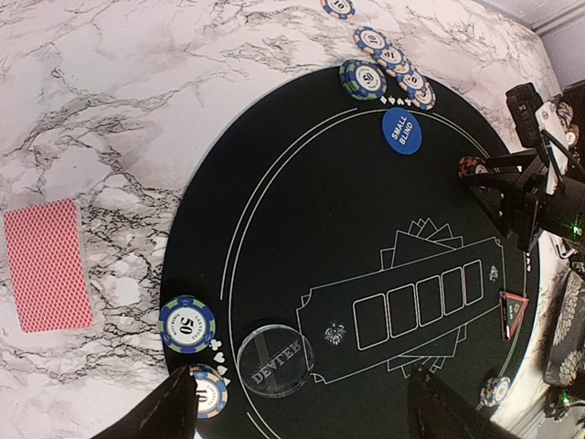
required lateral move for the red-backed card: Left
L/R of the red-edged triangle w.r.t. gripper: Right
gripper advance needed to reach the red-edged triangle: 0.191 metres
